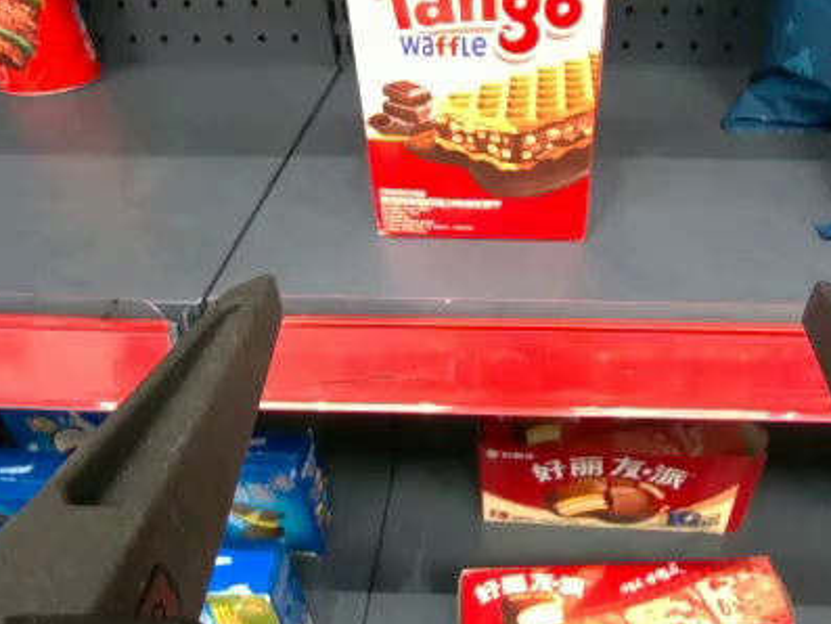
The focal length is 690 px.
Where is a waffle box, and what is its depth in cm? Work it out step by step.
Position in the image: (476, 17)
Endpoints: (361, 93), (597, 93)
Apparent span = 597 − 361 = 236 px
True span ≈ 10.4 cm
Depth = focal length × true span ÷ apparent span = 690 × 10.4 ÷ 236 = 30.4 cm
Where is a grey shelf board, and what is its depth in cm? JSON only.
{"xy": [704, 250], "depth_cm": 31.7}
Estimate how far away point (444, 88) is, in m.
0.30
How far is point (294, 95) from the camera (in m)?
0.48
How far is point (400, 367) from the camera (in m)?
0.29
